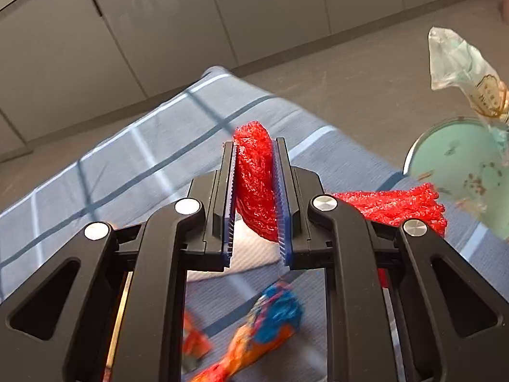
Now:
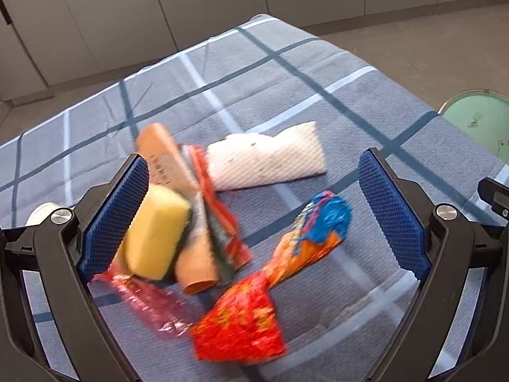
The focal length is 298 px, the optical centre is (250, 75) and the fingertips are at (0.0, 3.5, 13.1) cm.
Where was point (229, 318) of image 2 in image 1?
out of view
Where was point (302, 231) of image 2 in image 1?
[253, 328]
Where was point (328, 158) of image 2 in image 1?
[279, 246]
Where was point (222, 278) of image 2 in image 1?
[188, 365]
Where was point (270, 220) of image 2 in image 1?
[227, 311]
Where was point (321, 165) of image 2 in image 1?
[273, 255]
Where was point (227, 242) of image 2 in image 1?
[185, 336]
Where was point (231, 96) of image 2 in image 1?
[182, 177]
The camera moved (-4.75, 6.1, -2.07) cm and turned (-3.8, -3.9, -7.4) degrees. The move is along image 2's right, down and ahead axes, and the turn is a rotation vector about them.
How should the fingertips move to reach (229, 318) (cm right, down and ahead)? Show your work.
In image 1: out of view, so can't triangulate
Estimated depth ≈ 14.0 cm
Right of the camera ≈ -1.3 cm
Down from the camera ≈ 15.2 cm
From the fingertips = (right, down, depth) - fingertips = (-1.3, 15.2, 14.0) - (0.0, 3.5, 13.1) = (-1.3, 11.7, 0.9) cm
Would closing now pinch that exact spot? no
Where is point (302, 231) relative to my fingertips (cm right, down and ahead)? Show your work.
In image 1: (253, 328)
Lens distortion: too large to triangulate
Estimated depth ≈ 18.3 cm
Right of the camera ≈ 3.6 cm
Down from the camera ≈ 10.8 cm
From the fingertips = (right, down, depth) - fingertips = (3.6, 10.8, 18.3) - (0.0, 3.5, 13.1) = (3.6, 7.3, 5.2) cm
Would closing now pinch that exact spot? no
